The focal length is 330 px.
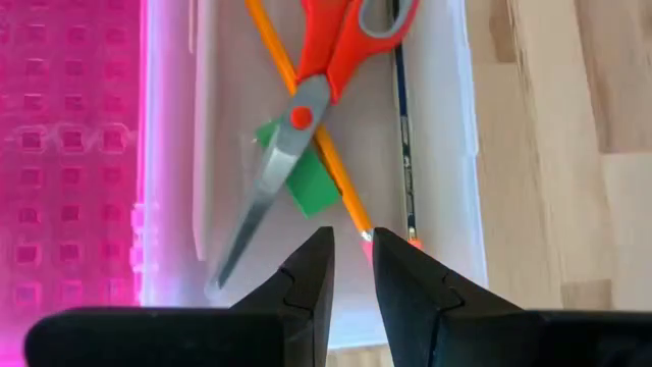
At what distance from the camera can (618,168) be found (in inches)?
7.41

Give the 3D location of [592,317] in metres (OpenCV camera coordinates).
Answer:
(0.028, 0.014, 0.035)

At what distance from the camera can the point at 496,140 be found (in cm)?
18.0

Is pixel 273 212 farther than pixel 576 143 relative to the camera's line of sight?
No

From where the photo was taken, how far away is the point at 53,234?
0.143 m

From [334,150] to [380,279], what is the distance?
75 millimetres

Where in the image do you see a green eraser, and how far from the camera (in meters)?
(307, 184), 0.152 meters

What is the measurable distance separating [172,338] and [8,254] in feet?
0.527

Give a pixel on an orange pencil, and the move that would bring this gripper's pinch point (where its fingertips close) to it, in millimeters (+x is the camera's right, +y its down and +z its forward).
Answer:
(341, 189), offset (-4, -18, 43)

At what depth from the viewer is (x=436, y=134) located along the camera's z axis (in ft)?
0.542

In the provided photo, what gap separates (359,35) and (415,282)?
0.368 ft

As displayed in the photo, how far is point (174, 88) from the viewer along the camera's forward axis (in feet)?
0.512

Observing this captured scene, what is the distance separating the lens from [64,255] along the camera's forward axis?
5.62 inches

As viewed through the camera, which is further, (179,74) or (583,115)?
(583,115)

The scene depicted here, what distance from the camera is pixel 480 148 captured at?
0.585 feet

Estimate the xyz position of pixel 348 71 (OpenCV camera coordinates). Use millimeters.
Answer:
(9, -51, 145)

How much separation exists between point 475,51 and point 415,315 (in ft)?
0.551

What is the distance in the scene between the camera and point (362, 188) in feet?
0.541

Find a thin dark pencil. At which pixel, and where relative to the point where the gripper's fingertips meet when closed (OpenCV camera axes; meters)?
(404, 134), offset (0.029, -0.046, 0.059)
